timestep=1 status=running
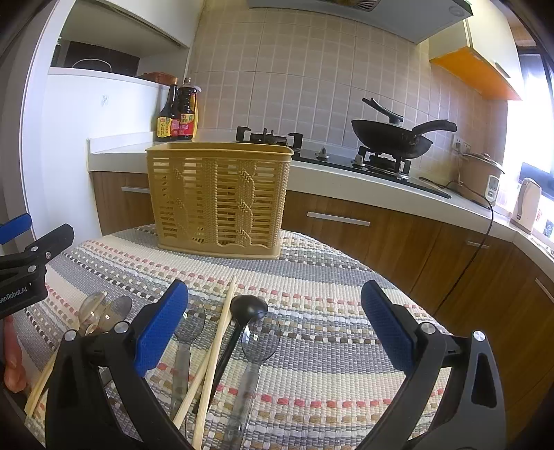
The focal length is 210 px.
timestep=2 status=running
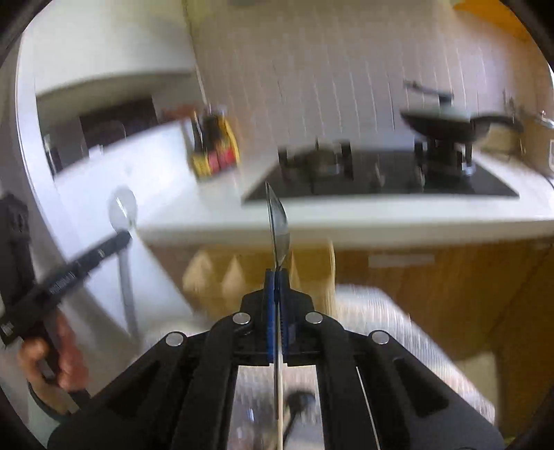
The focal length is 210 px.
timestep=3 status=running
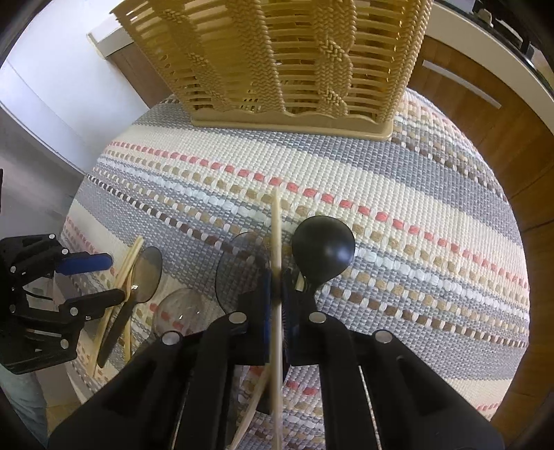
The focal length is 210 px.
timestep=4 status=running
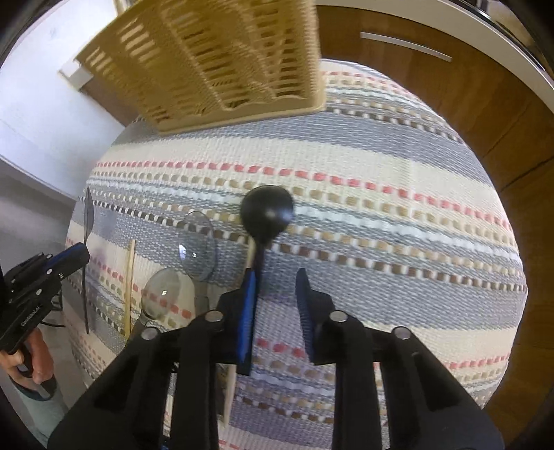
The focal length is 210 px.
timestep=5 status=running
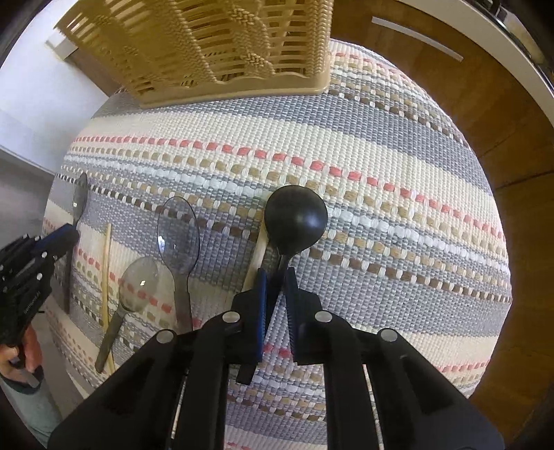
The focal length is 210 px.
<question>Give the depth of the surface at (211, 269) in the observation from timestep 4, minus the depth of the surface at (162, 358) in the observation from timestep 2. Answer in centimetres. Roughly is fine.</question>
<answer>10 cm</answer>
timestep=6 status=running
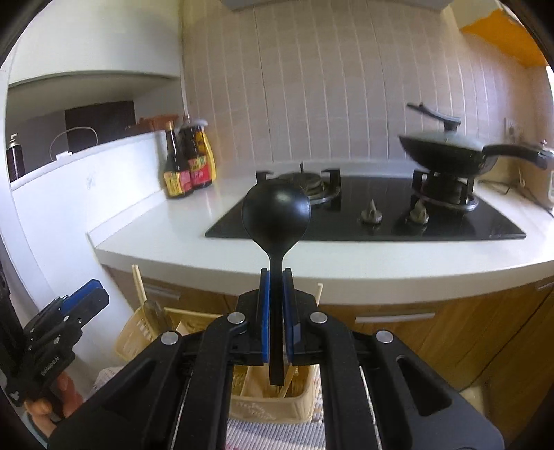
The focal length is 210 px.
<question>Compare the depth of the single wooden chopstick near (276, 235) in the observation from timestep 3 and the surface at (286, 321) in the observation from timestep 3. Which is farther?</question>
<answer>The single wooden chopstick near (276, 235) in the observation from timestep 3</answer>
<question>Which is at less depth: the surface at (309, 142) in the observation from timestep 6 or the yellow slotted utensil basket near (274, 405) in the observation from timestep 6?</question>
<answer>The yellow slotted utensil basket near (274, 405) in the observation from timestep 6</answer>
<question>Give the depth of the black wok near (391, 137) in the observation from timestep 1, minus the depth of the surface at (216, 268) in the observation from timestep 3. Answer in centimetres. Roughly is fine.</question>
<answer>41 cm</answer>
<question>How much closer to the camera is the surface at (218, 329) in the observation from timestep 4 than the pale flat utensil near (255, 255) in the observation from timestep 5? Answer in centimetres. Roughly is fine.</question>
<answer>6 cm</answer>
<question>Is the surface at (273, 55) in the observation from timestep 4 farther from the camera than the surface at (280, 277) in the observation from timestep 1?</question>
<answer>Nope</answer>
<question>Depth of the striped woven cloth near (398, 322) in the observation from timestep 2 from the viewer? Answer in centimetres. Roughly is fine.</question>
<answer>26 cm</answer>
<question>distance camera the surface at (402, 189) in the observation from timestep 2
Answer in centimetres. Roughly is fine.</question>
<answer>39 cm</answer>
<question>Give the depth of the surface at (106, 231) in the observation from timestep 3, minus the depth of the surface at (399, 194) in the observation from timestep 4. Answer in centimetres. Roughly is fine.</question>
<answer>3 cm</answer>
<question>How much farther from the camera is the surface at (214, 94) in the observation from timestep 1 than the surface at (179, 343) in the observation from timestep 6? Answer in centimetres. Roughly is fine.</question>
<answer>80 cm</answer>
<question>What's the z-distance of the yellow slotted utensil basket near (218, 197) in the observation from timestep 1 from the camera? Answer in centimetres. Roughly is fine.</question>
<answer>25 cm</answer>
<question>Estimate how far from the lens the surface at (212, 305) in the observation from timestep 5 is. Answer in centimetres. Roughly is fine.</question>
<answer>13 cm</answer>
